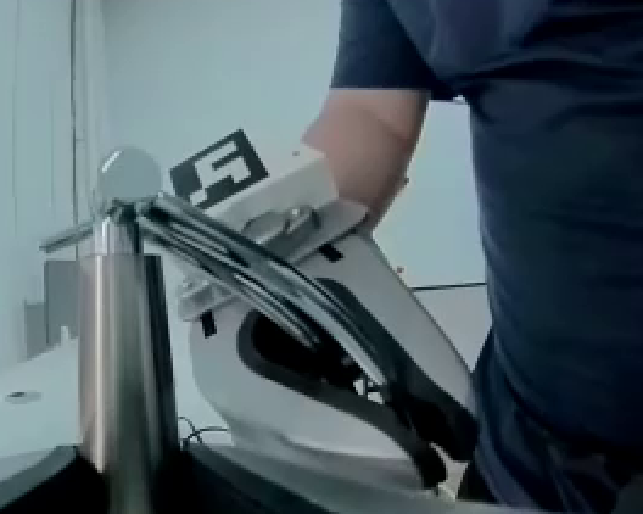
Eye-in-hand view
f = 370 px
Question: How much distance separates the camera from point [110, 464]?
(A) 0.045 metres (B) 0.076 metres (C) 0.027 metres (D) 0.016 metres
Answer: B

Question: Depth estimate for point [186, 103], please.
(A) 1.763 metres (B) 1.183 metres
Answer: A

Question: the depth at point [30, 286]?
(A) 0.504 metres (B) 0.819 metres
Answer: B

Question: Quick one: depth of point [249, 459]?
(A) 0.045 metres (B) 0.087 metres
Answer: B

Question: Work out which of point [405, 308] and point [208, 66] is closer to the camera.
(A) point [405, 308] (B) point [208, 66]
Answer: A

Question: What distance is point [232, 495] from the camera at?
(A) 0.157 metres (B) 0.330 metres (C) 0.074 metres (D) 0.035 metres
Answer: C

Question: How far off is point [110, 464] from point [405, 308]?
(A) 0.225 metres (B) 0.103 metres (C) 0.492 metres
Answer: B

